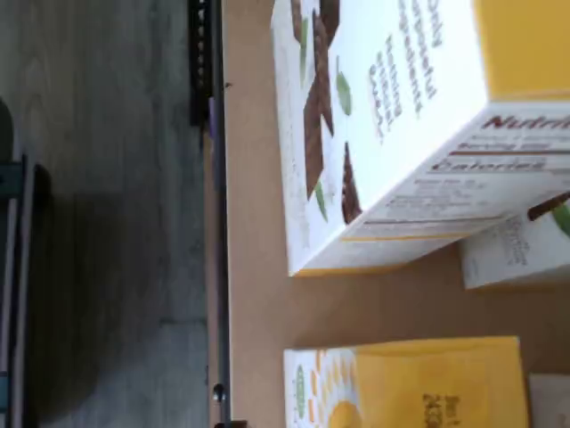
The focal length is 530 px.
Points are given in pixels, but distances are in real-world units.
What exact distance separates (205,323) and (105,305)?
175mm

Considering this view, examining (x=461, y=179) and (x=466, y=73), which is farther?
(x=461, y=179)

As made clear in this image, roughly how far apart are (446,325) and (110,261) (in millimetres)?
796

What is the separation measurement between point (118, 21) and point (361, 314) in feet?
3.282

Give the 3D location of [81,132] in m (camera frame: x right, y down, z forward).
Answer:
(-0.396, -0.171, 1.012)

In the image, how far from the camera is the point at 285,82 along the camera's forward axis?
9.76 inches

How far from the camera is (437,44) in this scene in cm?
9.7

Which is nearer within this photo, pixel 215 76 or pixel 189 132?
pixel 215 76

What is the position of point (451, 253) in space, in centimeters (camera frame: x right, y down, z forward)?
(8.5, 1.6, 28.9)

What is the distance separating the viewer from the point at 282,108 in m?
0.265

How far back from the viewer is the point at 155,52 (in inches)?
42.45

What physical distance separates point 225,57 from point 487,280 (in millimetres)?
179

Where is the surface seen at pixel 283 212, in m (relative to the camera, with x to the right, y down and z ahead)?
(-0.005, -0.006, 0.278)

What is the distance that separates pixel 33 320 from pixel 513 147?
3.151ft

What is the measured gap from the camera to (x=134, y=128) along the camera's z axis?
103.2 cm

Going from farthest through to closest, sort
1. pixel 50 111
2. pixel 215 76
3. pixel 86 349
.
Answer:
pixel 50 111 → pixel 86 349 → pixel 215 76

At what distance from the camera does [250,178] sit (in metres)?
0.279

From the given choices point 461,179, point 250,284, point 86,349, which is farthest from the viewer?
point 86,349

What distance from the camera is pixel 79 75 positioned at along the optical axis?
1039 millimetres

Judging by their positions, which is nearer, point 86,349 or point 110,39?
point 86,349

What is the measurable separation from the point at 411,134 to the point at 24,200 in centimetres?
68.0

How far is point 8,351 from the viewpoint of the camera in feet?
2.029

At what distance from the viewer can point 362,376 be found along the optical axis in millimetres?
131
